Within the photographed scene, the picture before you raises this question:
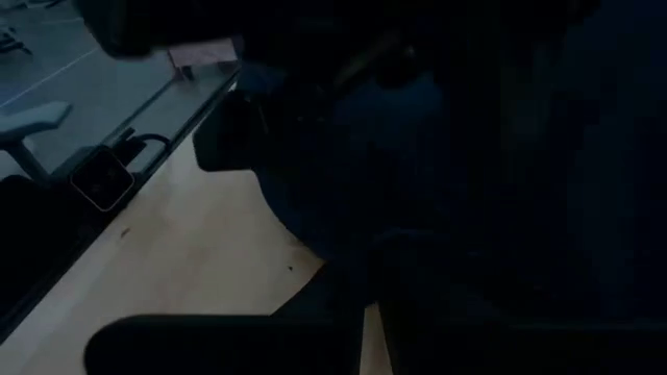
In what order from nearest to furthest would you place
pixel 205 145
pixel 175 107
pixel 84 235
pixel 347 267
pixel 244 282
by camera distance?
1. pixel 347 267
2. pixel 205 145
3. pixel 244 282
4. pixel 84 235
5. pixel 175 107

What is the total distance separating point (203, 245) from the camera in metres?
0.256

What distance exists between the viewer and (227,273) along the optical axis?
0.766 ft

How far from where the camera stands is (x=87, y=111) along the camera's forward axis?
248.1cm

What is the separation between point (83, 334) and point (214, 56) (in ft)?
8.373

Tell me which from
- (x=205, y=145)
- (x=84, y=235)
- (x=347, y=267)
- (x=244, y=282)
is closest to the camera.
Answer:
(x=347, y=267)

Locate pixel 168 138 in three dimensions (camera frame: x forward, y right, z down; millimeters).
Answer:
(382, -190, -59)

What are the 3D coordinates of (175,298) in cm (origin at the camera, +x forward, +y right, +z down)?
(22.6, -10.8, 7.3)

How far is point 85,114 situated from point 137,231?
2807 mm

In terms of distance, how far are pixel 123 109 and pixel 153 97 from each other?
22.0 cm

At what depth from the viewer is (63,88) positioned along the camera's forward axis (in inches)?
113.45

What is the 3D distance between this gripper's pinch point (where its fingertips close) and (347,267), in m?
0.032

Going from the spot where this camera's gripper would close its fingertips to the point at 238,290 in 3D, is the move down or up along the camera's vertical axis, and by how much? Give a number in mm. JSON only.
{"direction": "down", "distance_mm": 48}

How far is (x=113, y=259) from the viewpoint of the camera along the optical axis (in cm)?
26.3

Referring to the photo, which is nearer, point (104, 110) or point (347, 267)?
point (347, 267)

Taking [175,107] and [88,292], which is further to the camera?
[175,107]

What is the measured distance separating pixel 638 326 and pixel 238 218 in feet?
0.853

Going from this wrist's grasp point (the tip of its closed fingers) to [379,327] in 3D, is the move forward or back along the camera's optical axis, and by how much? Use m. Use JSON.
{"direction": "forward", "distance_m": 0.080}

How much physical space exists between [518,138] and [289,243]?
7.24 inches

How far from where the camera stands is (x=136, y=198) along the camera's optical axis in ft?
1.026

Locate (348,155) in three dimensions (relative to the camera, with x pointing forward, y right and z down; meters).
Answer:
(0.131, 0.005, -0.013)

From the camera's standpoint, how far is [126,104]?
95.81 inches

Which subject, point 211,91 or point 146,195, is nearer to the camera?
point 146,195

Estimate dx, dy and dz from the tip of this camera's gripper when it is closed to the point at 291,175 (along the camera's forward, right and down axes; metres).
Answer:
(0.025, -0.028, -0.024)

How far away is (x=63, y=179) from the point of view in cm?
26.1

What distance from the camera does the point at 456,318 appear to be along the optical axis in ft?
0.186
